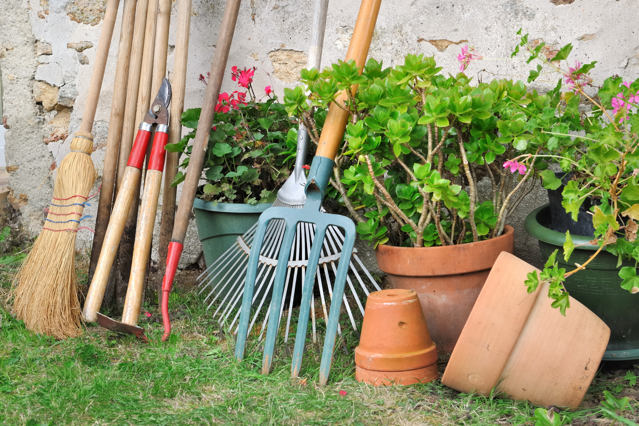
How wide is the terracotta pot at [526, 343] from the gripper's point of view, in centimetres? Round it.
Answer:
22 centimetres
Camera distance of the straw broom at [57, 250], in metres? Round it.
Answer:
1.34 metres
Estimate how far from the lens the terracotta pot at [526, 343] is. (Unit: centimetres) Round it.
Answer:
102 centimetres
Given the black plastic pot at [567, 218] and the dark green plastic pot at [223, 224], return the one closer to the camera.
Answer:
The black plastic pot
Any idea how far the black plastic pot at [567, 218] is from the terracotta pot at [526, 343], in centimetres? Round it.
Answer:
30 centimetres
